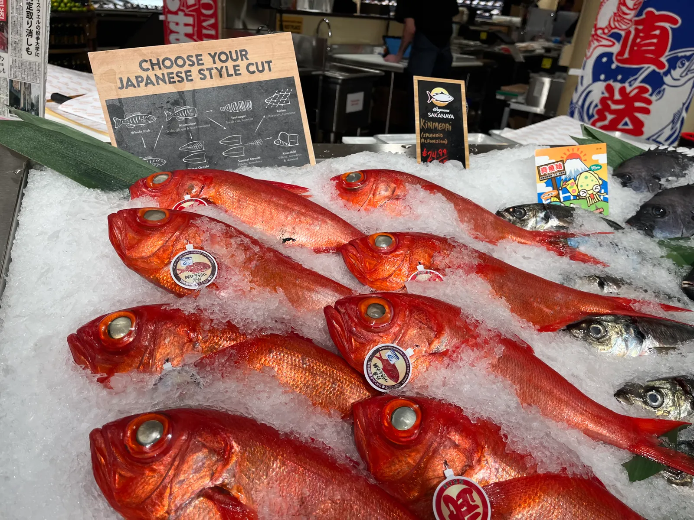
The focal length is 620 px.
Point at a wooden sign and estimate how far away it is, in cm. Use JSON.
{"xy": [206, 103], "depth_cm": 76.8}
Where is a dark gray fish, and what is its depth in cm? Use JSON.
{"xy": [543, 217], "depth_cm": 80.0}
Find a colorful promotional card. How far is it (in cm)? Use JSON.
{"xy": [574, 177], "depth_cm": 86.5}
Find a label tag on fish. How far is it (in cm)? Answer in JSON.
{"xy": [388, 367], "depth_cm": 50.3}
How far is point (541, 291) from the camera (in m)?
0.622
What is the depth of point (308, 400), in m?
0.493
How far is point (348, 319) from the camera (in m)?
0.520
